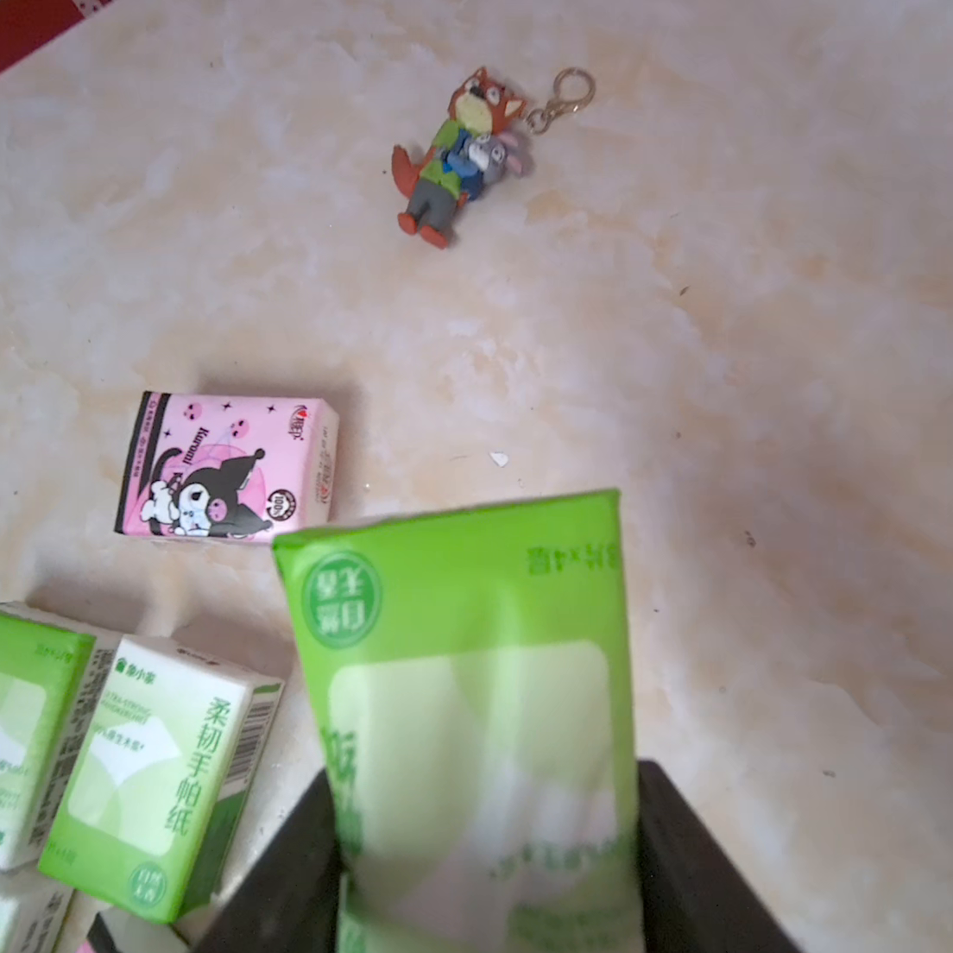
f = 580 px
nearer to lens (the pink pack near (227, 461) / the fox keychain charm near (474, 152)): pink pack
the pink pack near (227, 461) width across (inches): 2.0
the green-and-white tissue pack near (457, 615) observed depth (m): 0.082
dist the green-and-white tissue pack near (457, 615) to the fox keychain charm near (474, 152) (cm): 22.9
